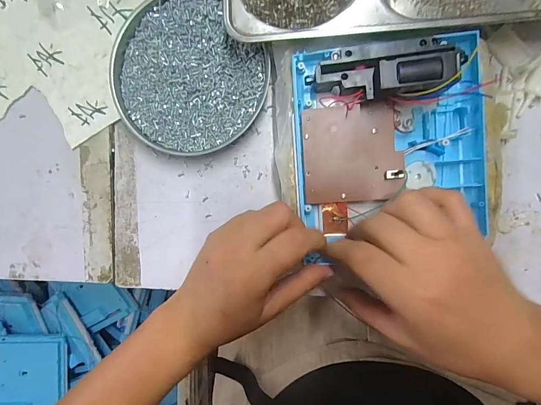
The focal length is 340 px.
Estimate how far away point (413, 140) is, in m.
0.23
